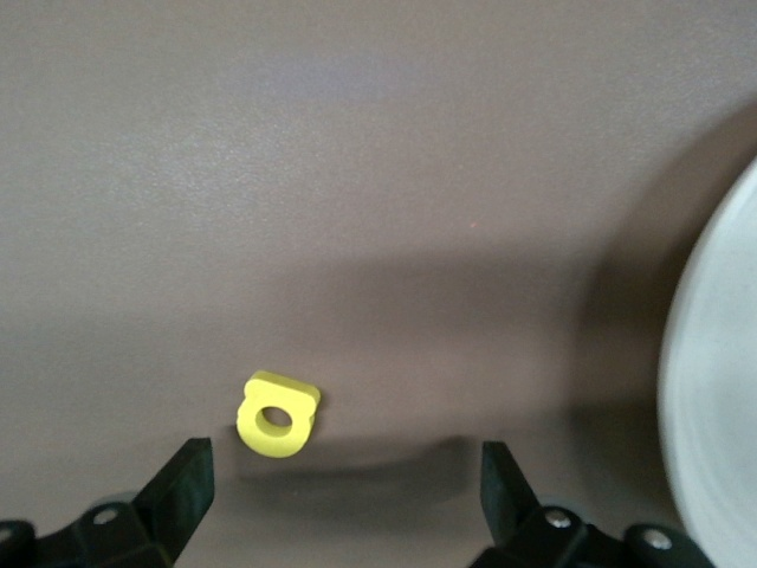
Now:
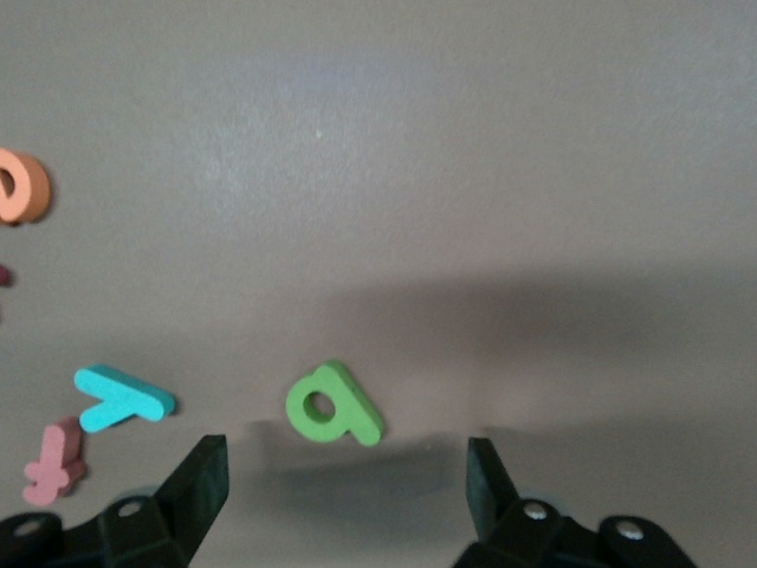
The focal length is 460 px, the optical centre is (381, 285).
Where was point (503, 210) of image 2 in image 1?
[162, 437]
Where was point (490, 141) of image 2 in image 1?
[144, 377]
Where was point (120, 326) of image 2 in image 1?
out of view
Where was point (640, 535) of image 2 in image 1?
on the gripper
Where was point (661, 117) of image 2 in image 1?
[294, 360]
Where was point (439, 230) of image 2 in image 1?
[106, 454]
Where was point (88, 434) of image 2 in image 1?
out of view
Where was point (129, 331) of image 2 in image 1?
out of view
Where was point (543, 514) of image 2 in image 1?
on the gripper
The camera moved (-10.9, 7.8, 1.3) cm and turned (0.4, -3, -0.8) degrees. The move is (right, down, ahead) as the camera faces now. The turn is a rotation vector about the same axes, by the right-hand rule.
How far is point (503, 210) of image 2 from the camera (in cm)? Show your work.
Match in image 1: (162, 437)
Lens distortion: small
Without the rotation = (162, 437) rotated by (-0.4, 3, 0.8) degrees = (188, 434)
Disparity in x = 188 − 503 = -315 px
Pixels from centre = 188 − 381 = -193 px
Depth = (focal length × move right − pixels from centre × move ahead) ÷ disparity = (460 × (-10.9) − (-193) × 1.3) ÷ (-315) = (-5014 − (-250.9)) ÷ (-315) = -4763.1 ÷ (-315) = 15.1 cm
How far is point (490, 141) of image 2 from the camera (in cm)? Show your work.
Match in image 1: (144, 377)
Lens distortion: small
Without the rotation = (144, 377) rotated by (-0.4, 3, 0.8) degrees = (172, 375)
Disparity in x = 172 − 490 = -318 px
Pixels from centre = 172 − 381 = -209 px
Depth = (focal length × move right − pixels from centre × move ahead) ÷ disparity = (460 × (-10.9) − (-209) × 1.3) ÷ (-318) = (-5014 − (-271.7)) ÷ (-318) = -4742.3 ÷ (-318) = 14.9 cm
